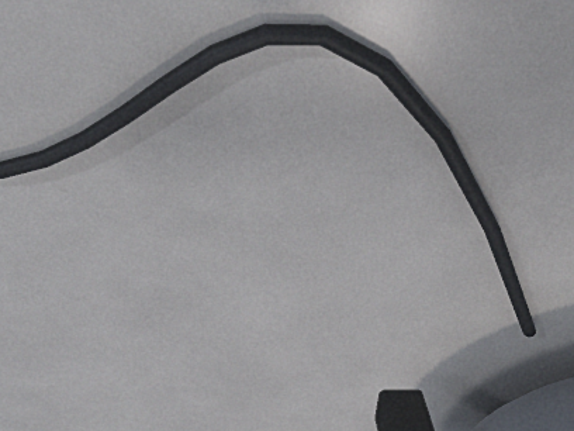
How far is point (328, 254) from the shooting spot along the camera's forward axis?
0.653 ft

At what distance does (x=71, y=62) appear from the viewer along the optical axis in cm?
14.3

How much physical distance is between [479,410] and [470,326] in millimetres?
76

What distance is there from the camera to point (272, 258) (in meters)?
0.20

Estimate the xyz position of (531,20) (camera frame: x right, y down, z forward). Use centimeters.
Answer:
(5.7, -4.6, 14.1)

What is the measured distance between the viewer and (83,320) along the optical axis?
0.728 feet

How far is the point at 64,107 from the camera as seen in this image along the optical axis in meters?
0.15

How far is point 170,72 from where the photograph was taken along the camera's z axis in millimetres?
143

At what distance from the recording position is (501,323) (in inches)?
9.17

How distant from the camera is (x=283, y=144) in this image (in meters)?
0.16

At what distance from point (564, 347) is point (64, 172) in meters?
0.21

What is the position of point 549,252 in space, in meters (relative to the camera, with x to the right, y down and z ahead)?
(0.088, 0.013, 0.203)

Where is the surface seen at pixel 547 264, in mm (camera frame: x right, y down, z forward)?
(90, 17, 207)

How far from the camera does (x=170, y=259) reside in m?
0.20
